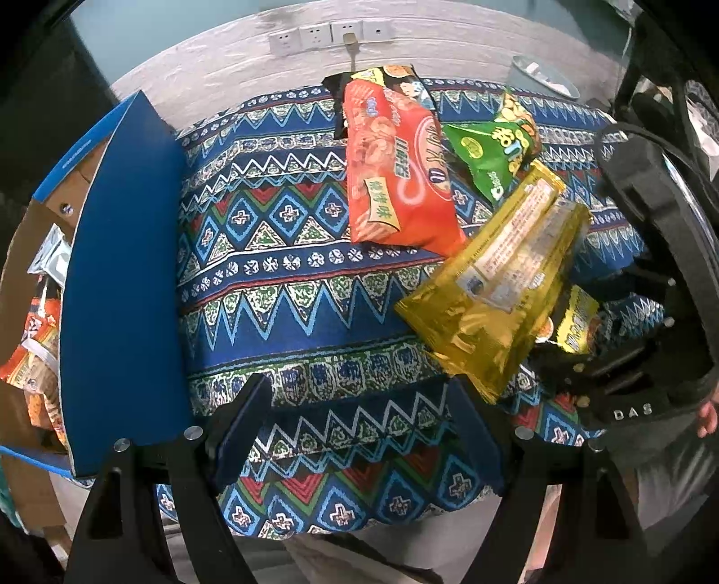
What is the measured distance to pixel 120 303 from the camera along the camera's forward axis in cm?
11.3

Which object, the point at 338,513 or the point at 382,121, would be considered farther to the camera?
the point at 382,121

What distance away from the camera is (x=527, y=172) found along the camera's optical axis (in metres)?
0.200

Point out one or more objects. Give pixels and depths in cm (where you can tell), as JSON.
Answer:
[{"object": "patterned blue tablecloth", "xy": [287, 251], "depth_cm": 18.3}, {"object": "grey bin", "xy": [544, 81]}, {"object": "gold packets", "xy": [494, 287], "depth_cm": 13.6}]

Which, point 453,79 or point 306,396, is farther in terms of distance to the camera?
point 453,79

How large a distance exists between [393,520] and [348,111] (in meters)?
0.279

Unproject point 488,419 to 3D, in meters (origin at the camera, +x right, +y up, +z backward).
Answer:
(0.042, -0.038, -0.077)

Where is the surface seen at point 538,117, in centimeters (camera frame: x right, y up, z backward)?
(23.1, 23.8, -23.6)

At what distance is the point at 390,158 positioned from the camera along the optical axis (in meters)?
0.162

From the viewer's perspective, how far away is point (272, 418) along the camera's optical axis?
0.476 feet

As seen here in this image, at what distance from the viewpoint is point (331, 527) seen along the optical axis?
4.82 inches

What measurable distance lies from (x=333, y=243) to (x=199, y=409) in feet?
0.490

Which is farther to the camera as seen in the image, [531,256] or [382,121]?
[382,121]

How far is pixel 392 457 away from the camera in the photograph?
0.141m

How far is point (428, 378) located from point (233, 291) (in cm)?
13.7

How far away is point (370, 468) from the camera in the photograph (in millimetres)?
138

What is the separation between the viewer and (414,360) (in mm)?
168

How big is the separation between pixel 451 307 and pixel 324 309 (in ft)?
0.255
